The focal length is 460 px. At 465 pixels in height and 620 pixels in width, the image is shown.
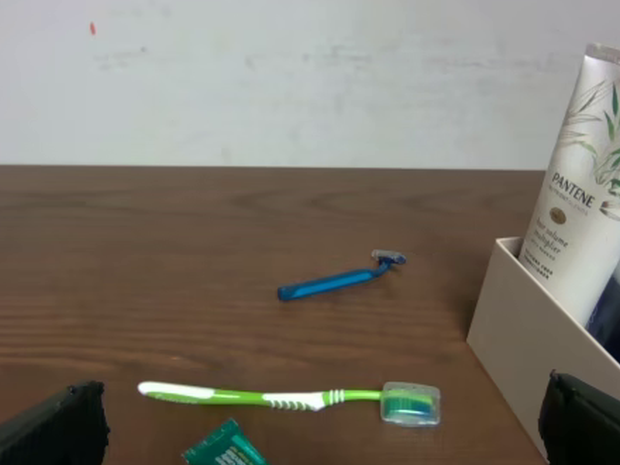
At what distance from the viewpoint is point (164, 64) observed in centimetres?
54.1

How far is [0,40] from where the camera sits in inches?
20.46

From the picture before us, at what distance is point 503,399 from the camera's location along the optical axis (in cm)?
30.1

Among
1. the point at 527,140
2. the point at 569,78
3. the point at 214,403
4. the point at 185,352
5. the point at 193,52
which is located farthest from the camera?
the point at 527,140

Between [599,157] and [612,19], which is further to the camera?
[612,19]

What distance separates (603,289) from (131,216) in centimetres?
43.4

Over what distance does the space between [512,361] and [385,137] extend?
378 mm

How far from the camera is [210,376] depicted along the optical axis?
31.1cm

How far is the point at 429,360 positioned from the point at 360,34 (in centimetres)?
38.4

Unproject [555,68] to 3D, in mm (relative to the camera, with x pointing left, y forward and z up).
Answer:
(-306, 565, 204)

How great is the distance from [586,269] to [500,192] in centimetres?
35.4

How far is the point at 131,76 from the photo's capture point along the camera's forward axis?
0.547 metres

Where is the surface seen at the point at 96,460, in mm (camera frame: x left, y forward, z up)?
(43, 91, -46)

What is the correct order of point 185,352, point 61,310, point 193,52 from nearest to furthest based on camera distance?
point 185,352, point 61,310, point 193,52

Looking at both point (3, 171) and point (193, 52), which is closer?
point (193, 52)

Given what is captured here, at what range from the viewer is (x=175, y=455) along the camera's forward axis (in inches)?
10.27

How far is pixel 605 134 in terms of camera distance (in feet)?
0.732

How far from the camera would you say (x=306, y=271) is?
420mm

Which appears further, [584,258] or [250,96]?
[250,96]

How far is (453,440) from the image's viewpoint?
0.897 feet

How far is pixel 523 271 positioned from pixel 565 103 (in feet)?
1.405

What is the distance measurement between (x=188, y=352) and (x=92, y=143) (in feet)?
1.246

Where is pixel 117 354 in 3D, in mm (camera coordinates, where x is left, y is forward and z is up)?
(137, 326, -87)
